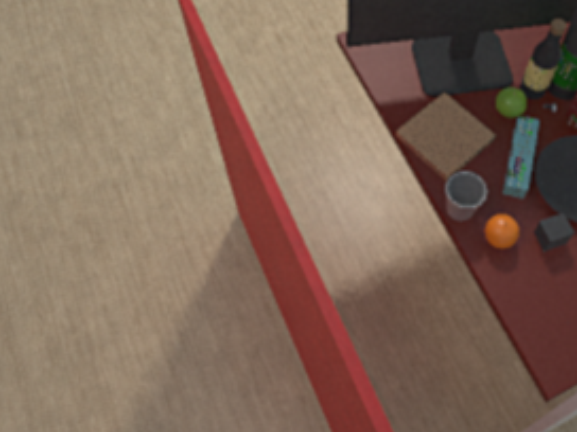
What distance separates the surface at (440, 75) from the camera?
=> 1.55 metres.
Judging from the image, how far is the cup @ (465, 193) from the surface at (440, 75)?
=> 0.31 metres.
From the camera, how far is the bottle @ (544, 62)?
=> 1.40 metres.
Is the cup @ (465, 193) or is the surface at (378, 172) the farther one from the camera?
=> The surface at (378, 172).
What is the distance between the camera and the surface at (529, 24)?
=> 1.46 metres.
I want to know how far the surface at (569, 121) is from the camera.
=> 1.47 metres.
